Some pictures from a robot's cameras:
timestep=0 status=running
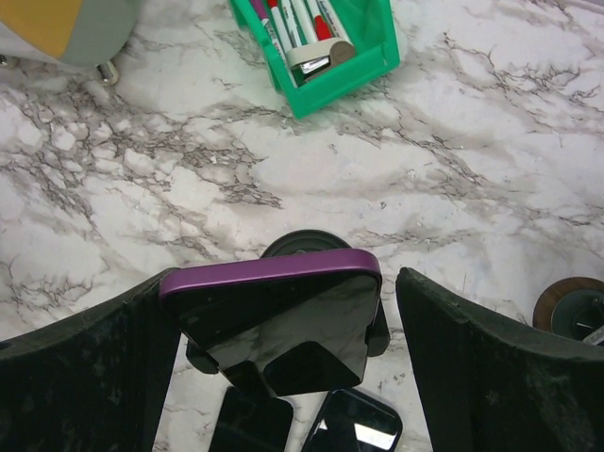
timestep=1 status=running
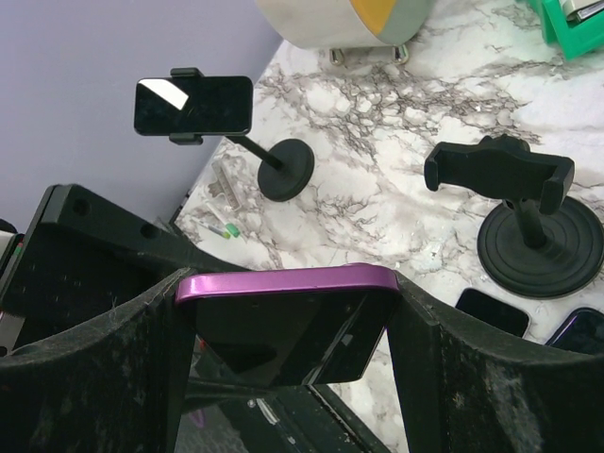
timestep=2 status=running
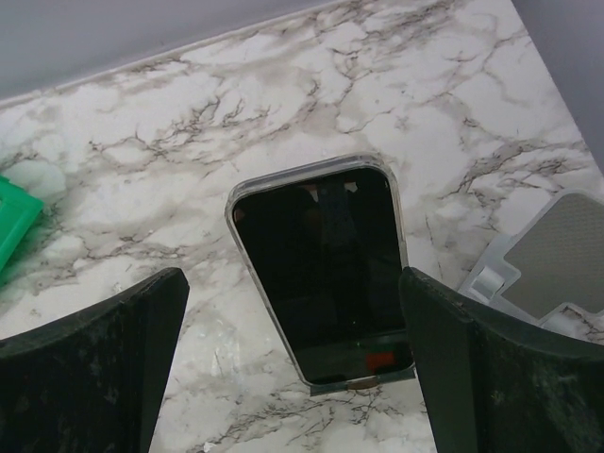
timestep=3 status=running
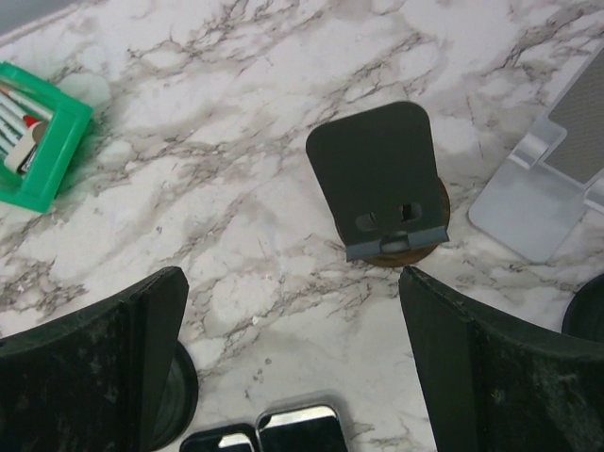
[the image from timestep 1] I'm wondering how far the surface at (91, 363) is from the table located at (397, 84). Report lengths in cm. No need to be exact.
Close to 57 centimeters.
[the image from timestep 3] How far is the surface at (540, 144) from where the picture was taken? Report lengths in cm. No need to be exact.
The depth is 24 centimeters.
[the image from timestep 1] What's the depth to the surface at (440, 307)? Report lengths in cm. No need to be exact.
10 centimeters or so.
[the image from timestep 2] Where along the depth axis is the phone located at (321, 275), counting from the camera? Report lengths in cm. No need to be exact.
Roughly 18 centimeters from the viewpoint.
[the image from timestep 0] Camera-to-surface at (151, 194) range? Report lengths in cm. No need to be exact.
39 centimeters or so.
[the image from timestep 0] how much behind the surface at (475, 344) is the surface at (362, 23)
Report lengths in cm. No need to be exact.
Estimated 30 centimeters.
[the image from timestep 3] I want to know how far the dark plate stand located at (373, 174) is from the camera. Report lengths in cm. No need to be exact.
The camera is 21 centimeters from the dark plate stand located at (373, 174).
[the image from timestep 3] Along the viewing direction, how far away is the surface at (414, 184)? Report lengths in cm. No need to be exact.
About 22 centimeters from the camera.
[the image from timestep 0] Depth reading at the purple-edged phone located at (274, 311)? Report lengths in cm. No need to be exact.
Roughly 13 centimeters from the viewpoint.
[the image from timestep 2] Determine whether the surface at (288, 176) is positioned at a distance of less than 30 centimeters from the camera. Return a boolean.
True
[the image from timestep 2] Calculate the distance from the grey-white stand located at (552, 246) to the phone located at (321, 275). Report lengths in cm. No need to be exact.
Roughly 14 centimeters in a straight line.
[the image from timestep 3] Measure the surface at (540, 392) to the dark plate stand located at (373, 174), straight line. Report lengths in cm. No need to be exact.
Approximately 17 centimeters.
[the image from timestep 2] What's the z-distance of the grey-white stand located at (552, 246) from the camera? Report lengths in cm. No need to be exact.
Close to 21 centimeters.
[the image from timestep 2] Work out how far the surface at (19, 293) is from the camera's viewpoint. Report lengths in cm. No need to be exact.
36 centimeters, roughly.
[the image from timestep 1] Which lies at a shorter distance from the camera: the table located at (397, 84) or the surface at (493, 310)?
The nearer one is the surface at (493, 310).
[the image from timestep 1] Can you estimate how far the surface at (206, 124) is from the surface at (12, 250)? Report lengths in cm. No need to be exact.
It's about 30 centimeters.
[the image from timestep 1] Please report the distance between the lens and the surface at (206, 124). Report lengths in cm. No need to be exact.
About 44 centimeters.
